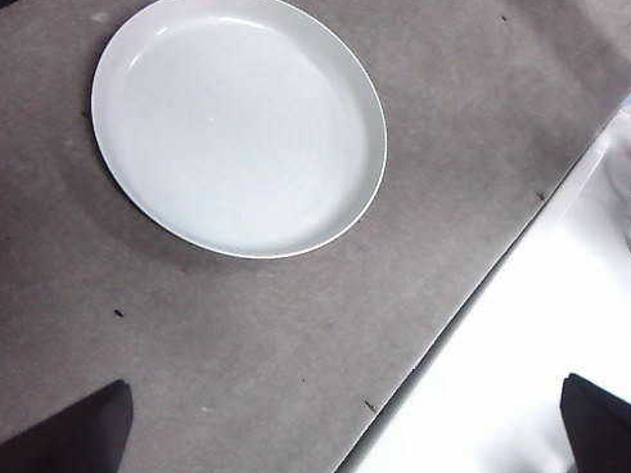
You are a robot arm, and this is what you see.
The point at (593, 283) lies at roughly 442 millimetres from the camera.
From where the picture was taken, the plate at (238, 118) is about 388 millimetres away.
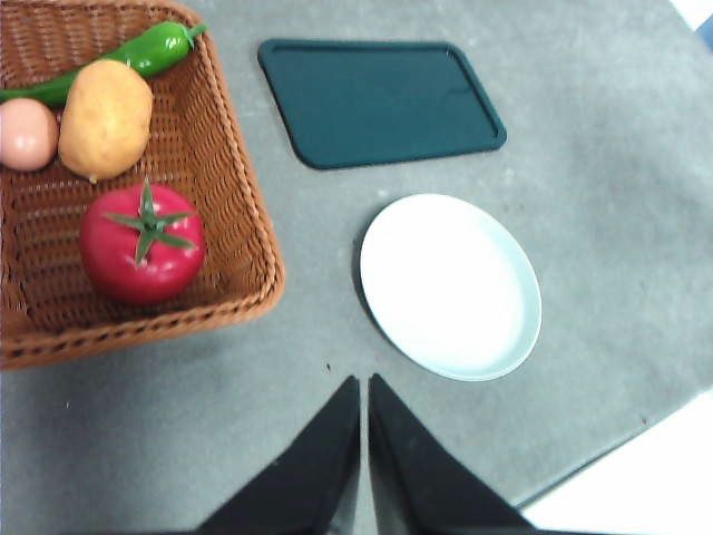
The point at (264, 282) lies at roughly 350 millimetres from the camera.
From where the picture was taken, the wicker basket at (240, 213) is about 380 millimetres away.
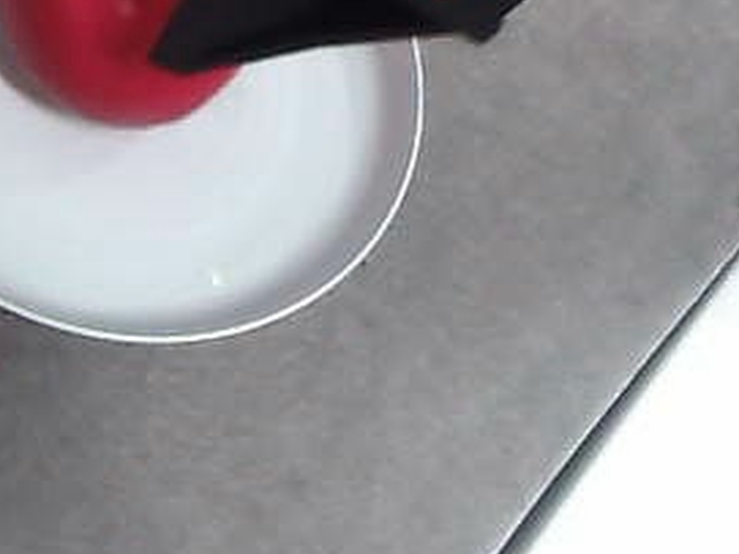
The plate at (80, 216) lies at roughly 363 millimetres from the camera.
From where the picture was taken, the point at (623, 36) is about 471 millimetres away.
